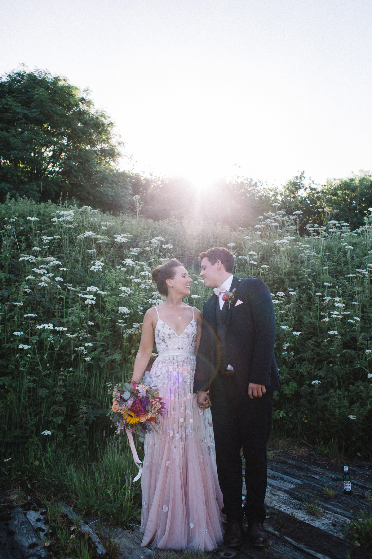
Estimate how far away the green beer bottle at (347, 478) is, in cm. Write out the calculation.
Opposite edges: (345, 466), (347, 494)
Physical size: about 27.2 cm
Size in the image = sqrt((347 - 345)^2 + (494 - 466)^2) = 28 px
Focal length: about 350 px
Distance = focal length * physical size / size in the image = 350 * 27.2 / 28 = 340.0 cm
